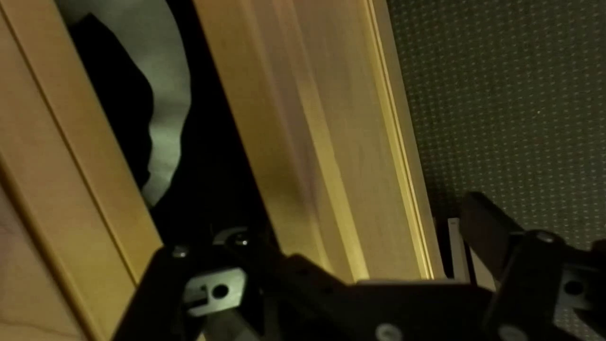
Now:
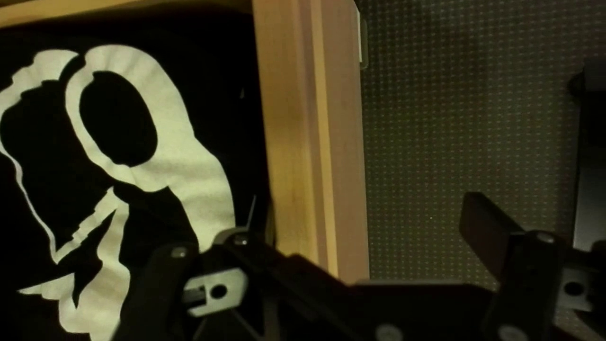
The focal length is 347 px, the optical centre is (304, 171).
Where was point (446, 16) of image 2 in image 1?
out of view
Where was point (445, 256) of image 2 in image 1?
[560, 152]
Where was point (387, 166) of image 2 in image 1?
[477, 61]
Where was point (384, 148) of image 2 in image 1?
[470, 42]
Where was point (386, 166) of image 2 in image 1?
[475, 63]
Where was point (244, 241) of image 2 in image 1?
on the gripper
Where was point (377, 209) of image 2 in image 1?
[470, 115]
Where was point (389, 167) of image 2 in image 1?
[479, 63]
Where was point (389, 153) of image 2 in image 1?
[477, 46]
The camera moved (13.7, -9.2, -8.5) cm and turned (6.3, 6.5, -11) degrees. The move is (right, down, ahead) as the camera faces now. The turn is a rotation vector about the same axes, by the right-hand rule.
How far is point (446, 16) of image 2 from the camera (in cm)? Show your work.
Match in image 1: out of view, so can't triangulate
Depth ≈ 100.8 cm
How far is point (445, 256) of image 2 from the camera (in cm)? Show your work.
Match in image 1: (560, 152)
Lens distortion: small
Without the rotation = (560, 152) rotated by (-6.3, -6.5, 11) degrees = (501, 232)
Disparity in x = 501 − 445 = 56 px
Pixels from centre = 501 − 304 = 197 px
Depth = (focal length × move right − pixels from centre × move ahead) ÷ disparity = (347 × 13.7 − 197 × (-8.5)) ÷ 56 = (4753.9 − (-1674.5)) ÷ 56 = 6428.4 ÷ 56 = 114.8 cm
